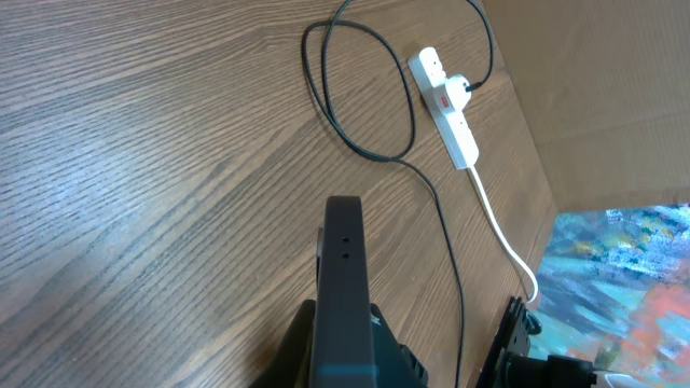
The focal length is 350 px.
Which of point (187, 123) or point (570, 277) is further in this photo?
point (570, 277)

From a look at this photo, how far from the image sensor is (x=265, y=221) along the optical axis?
341 mm

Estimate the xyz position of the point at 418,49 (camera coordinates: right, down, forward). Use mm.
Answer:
(121, -243, 581)

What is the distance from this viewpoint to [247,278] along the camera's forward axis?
0.32 metres

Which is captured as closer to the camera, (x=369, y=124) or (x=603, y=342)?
(x=369, y=124)

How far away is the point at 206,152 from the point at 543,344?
4.404ft

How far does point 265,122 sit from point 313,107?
70 mm

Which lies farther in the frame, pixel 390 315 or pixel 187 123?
pixel 390 315

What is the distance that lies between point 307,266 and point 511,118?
66.2cm

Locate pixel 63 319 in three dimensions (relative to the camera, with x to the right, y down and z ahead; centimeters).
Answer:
(-18.7, 8.3, 22.9)

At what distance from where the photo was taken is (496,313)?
24.79 inches

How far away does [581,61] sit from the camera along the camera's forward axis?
2.435 ft

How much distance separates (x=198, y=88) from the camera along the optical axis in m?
0.32

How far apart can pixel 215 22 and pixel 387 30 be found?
0.923 ft

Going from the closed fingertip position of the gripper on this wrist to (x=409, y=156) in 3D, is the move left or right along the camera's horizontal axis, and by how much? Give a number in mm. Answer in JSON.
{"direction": "right", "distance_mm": 94}

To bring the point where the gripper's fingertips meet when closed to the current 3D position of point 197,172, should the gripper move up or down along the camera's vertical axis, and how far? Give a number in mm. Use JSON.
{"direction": "up", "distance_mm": 53}

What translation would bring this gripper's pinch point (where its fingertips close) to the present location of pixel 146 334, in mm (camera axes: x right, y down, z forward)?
(-149, 71, 165)

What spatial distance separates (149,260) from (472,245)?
504 mm

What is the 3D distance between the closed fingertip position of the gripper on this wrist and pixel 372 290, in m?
0.34

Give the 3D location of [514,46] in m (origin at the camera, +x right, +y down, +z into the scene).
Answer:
(0.390, -0.342, 0.804)

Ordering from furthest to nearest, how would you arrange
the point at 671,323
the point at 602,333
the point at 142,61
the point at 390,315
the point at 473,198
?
1. the point at 602,333
2. the point at 671,323
3. the point at 473,198
4. the point at 390,315
5. the point at 142,61

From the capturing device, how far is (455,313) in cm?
54.1

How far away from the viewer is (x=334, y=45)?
1.457 feet

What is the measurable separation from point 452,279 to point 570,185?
0.55 metres

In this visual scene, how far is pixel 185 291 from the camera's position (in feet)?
0.93

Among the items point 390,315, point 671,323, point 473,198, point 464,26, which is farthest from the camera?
point 671,323

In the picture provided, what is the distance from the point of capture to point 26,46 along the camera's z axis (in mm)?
237
